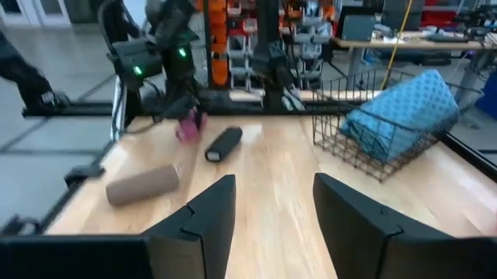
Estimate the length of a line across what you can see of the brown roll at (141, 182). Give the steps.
Actual span ≈ 3.9 cm
Endpoints: (139, 173), (146, 197)
Apparent span = √((146 − 139)² + (197 − 173)²) = 25 px
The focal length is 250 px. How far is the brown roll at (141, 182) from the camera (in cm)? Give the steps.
Distance from the camera = focal length × actual span / apparent span = 250 × 3.9 / 25 = 39.0 cm
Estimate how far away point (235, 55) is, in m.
2.345
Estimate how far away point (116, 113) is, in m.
0.570
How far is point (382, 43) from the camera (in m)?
1.980
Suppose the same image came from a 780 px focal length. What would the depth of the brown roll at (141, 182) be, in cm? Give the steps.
Distance from the camera = focal length × actual span / apparent span = 780 × 3.9 / 25 = 121.7 cm
